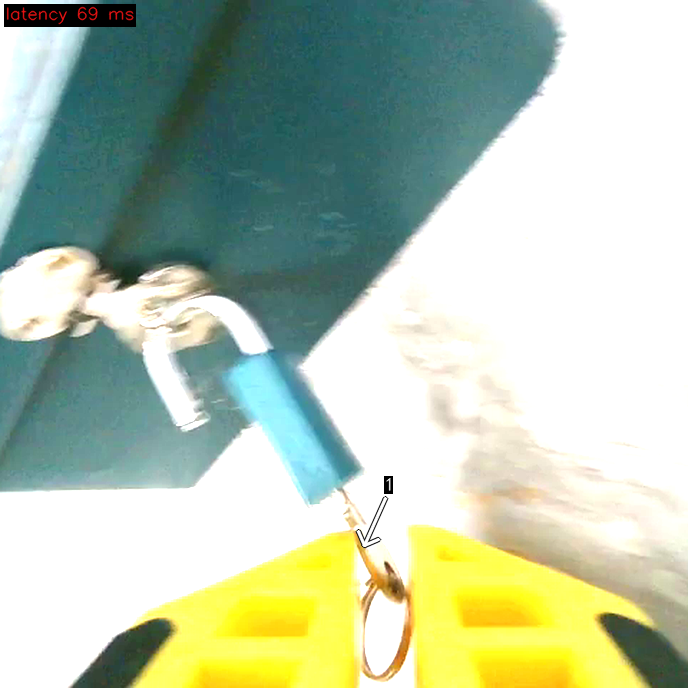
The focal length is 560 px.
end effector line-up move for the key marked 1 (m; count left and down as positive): 0.003, -0.004
